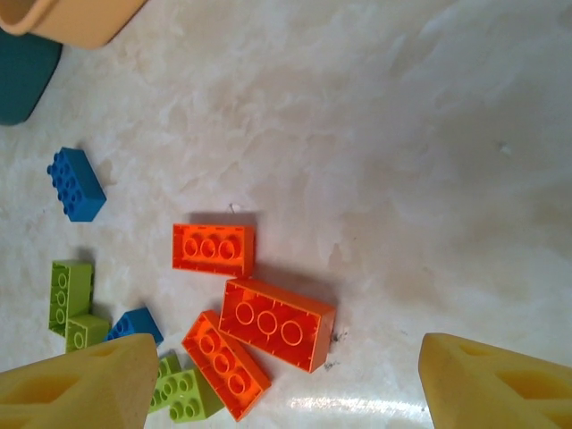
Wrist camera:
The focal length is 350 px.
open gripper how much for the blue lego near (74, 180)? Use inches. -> 1.4
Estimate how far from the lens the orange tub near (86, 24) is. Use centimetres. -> 27.9
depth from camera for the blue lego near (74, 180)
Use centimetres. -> 30.3
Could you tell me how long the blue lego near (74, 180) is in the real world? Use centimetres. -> 6.8
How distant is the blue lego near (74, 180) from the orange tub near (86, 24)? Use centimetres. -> 12.7
